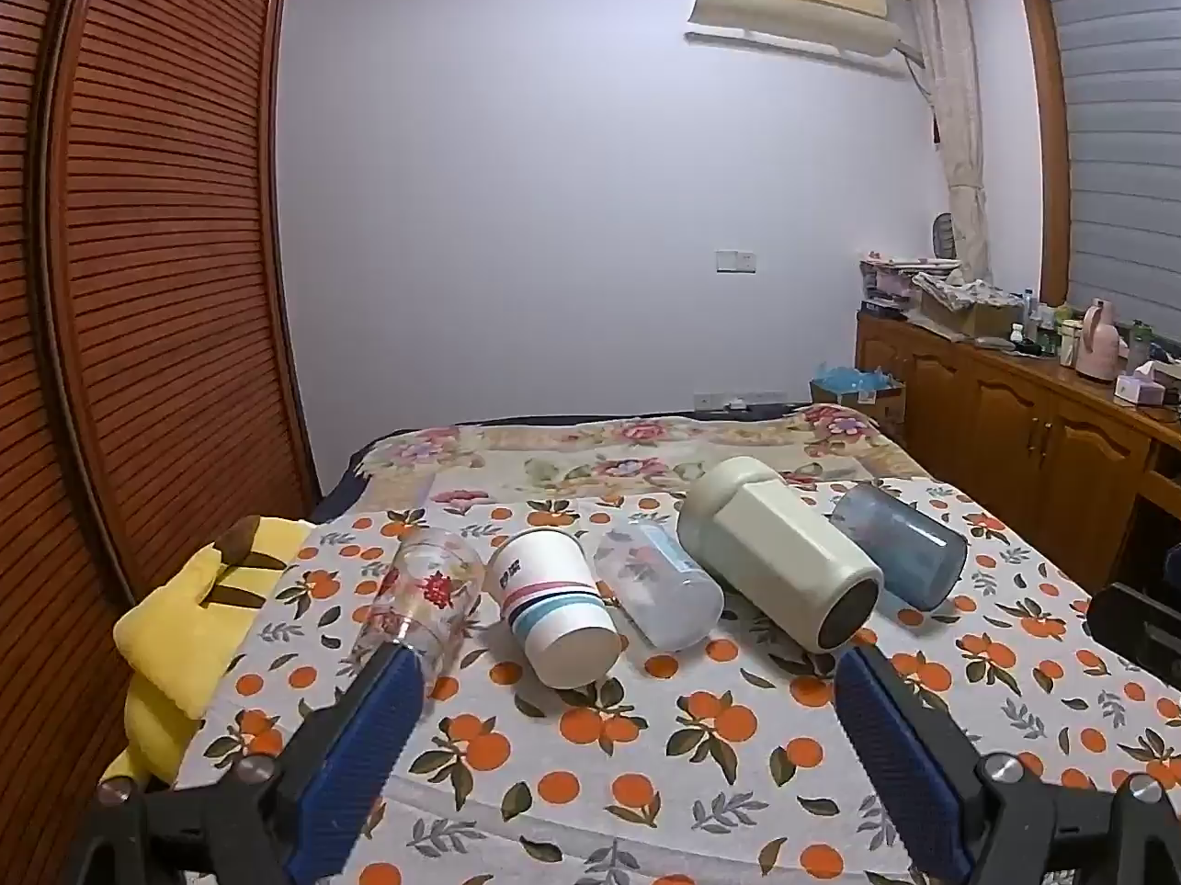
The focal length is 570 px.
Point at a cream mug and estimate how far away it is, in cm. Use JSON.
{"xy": [783, 561], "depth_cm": 33.3}
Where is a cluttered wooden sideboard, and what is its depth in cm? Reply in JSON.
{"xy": [1050, 401], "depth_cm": 126.9}
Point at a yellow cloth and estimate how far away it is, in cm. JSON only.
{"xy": [176, 621], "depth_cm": 43.0}
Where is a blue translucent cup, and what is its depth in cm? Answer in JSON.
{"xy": [902, 543], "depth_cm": 36.9}
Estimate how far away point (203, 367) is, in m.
0.794
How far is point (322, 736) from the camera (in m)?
0.075
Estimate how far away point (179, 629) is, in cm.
42.5
